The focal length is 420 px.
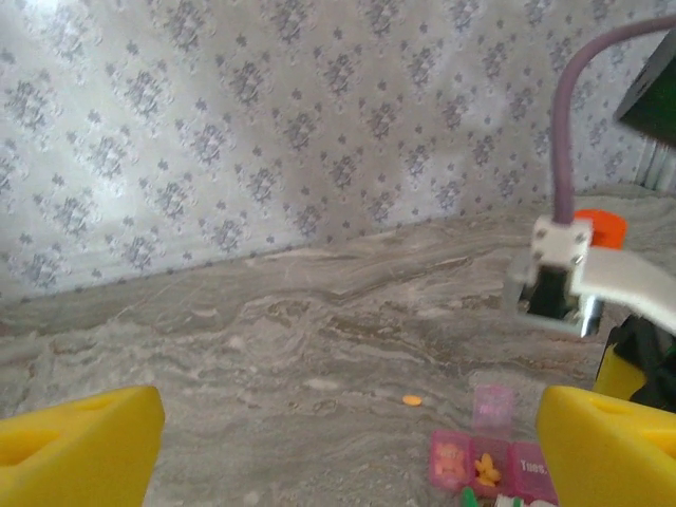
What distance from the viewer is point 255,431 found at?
34.7cm

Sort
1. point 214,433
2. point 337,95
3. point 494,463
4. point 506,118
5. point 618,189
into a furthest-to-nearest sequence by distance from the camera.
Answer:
point 618,189 → point 506,118 → point 337,95 → point 214,433 → point 494,463

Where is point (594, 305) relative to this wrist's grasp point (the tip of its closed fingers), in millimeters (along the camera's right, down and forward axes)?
(100, -14, 73)

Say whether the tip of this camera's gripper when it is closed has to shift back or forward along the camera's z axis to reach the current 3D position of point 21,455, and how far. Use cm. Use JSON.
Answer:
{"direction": "back", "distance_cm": 2.2}

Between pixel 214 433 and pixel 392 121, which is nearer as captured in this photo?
pixel 214 433

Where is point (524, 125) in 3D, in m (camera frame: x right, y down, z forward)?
(0.287, -0.204, 0.653)

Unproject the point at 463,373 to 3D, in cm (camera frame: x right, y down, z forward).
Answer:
(11.3, 11.3, 39.1)

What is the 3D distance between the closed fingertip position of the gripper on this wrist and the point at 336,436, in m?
0.272

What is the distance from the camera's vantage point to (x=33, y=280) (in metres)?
0.522

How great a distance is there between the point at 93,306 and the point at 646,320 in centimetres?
54.9

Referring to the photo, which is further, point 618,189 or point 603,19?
point 618,189

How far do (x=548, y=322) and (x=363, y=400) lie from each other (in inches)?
9.01

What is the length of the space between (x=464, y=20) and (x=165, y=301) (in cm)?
53.0

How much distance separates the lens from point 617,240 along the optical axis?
39.7 centimetres

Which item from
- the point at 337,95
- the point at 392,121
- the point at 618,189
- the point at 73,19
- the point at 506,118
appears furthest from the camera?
the point at 618,189

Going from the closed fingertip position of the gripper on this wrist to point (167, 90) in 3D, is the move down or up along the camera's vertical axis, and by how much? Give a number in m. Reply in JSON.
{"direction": "up", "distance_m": 0.223}

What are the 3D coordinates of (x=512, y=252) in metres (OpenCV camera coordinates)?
(0.234, -0.002, 0.569)

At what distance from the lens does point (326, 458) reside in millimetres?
322

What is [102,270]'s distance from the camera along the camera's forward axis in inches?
21.43

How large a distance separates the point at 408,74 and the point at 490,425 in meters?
0.445

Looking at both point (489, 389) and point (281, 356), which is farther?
point (281, 356)

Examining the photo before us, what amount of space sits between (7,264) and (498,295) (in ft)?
1.959

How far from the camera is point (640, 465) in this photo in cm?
6.2

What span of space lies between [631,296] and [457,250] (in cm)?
43.0

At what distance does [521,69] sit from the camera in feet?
1.986

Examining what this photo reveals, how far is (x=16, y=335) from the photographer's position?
0.464 meters

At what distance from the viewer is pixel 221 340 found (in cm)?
44.5
